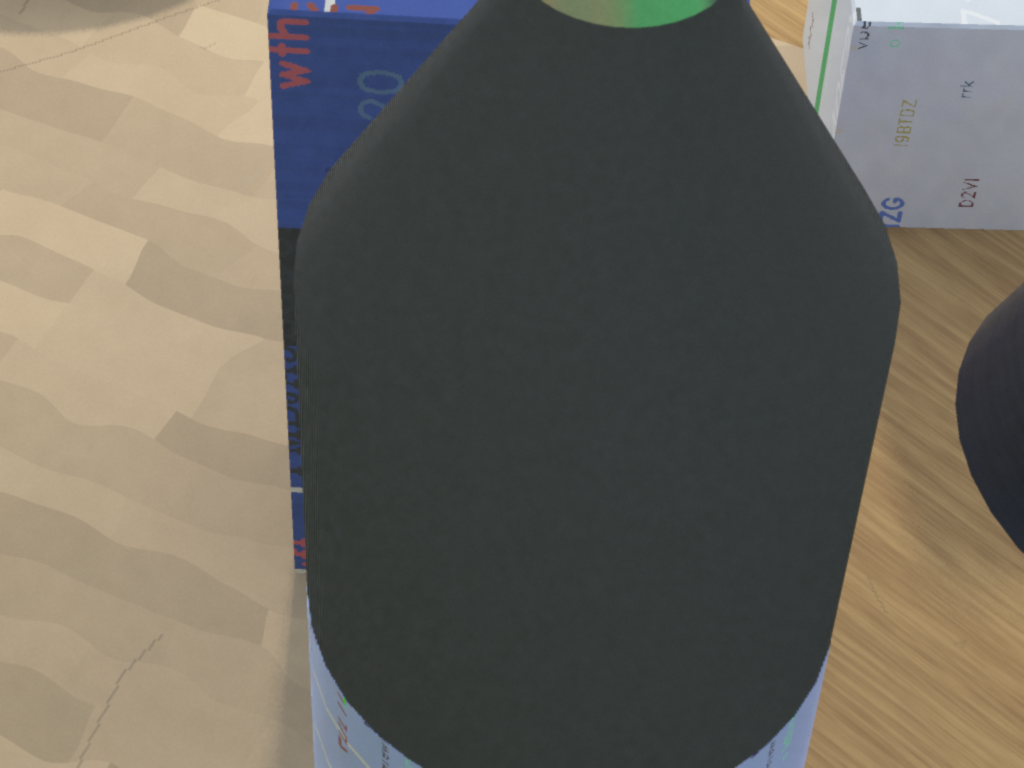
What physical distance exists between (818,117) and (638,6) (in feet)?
0.18

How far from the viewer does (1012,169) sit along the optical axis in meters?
0.71

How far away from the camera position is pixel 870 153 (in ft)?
2.31

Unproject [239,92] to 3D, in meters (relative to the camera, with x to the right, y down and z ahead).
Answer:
(-0.074, -0.079, 0.749)

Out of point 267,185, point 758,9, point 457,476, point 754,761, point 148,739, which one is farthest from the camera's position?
point 758,9

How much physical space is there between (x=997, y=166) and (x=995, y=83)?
0.098 feet

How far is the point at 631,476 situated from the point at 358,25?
0.547ft

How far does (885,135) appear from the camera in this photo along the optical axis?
699mm

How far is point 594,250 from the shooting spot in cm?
35.9

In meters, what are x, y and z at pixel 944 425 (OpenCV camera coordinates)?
(0.107, 0.010, 0.685)

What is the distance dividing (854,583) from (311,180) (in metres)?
0.18

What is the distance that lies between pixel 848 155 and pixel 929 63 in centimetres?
3.7

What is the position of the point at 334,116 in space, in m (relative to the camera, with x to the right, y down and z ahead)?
(-0.034, -0.051, 0.531)

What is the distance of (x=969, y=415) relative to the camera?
0.47 metres

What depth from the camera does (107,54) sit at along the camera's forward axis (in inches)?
29.80

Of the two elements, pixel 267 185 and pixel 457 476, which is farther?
pixel 267 185

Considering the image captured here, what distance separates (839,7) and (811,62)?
54 mm

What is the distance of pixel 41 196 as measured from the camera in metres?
0.72

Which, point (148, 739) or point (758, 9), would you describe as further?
point (758, 9)

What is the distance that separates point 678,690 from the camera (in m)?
0.41

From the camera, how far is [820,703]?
24.90 inches

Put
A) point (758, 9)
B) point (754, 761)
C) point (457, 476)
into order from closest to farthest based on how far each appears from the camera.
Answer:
1. point (457, 476)
2. point (754, 761)
3. point (758, 9)

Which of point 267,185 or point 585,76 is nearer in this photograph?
point 585,76
